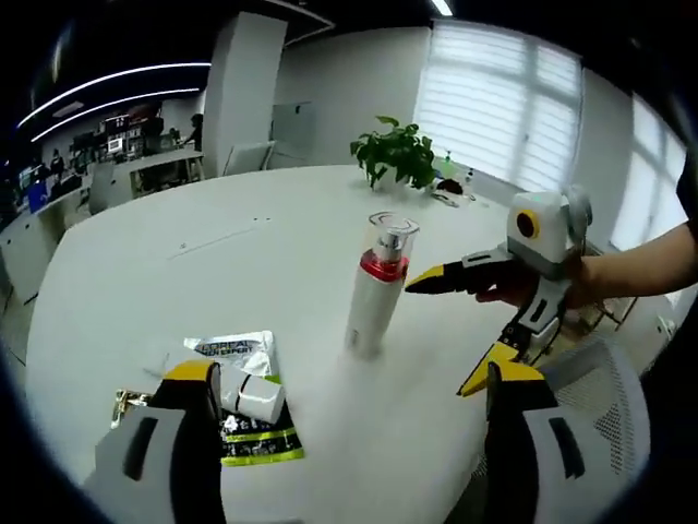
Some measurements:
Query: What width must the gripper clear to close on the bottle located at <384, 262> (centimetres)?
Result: 4.2 centimetres
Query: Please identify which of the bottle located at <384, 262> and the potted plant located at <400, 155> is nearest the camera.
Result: the bottle
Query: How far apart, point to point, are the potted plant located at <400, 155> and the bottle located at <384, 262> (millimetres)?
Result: 764 millimetres
